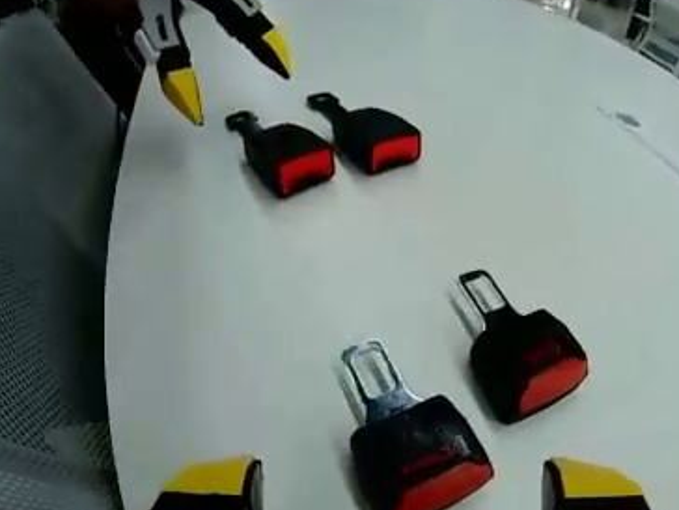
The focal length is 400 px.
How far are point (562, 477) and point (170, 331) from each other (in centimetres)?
20.6

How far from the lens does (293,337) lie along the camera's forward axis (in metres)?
0.21

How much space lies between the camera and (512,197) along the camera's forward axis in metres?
0.30

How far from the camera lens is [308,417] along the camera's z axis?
6.98 inches

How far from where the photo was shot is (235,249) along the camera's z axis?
0.26 meters

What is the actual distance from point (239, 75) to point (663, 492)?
60.2 cm

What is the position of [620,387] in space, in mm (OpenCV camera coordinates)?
(162, 74, 178)

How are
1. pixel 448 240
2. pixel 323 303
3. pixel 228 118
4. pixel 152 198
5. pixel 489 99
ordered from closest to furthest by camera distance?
1. pixel 323 303
2. pixel 448 240
3. pixel 152 198
4. pixel 228 118
5. pixel 489 99

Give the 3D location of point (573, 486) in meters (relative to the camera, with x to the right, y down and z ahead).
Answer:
(0.057, 0.056, 0.072)

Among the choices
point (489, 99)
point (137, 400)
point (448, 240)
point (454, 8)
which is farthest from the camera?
point (454, 8)

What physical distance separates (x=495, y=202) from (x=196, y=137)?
287mm

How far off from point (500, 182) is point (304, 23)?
566mm

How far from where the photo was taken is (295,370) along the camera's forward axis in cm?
19.5

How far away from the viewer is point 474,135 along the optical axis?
372 mm

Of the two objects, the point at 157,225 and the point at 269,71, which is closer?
the point at 157,225

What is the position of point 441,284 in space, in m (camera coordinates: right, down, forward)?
(0.061, 0.018, 0.234)

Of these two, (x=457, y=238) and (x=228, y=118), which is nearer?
(x=457, y=238)

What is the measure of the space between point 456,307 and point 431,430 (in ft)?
0.31

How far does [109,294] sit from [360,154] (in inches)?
8.43

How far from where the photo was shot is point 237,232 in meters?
0.27

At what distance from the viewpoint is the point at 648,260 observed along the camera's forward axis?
0.25m

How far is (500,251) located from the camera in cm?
25.4

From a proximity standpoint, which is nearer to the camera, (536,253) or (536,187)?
(536,253)
